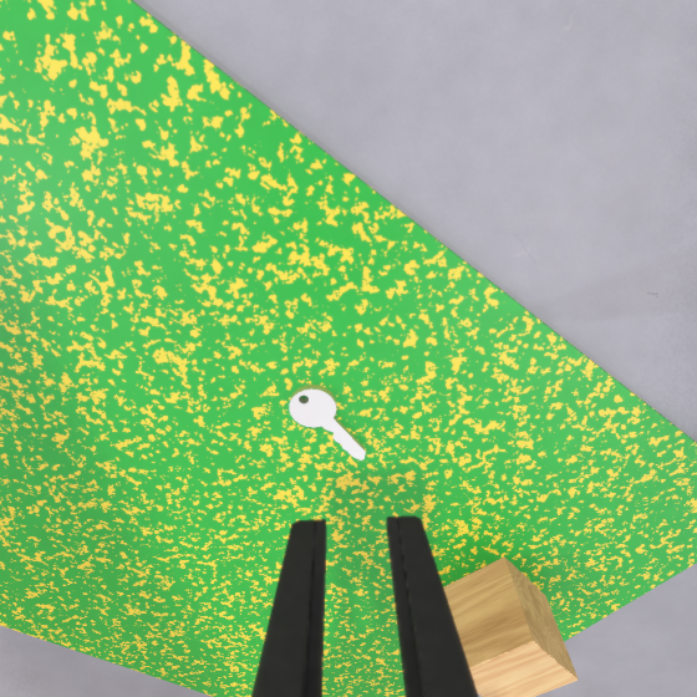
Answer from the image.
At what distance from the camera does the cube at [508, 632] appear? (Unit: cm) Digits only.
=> 20.9
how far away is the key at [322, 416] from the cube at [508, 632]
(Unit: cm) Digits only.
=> 12.9
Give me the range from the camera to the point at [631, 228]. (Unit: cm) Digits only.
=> 15.8
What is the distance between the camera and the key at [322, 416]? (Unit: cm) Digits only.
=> 18.8
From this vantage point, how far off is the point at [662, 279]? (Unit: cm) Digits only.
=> 16.7
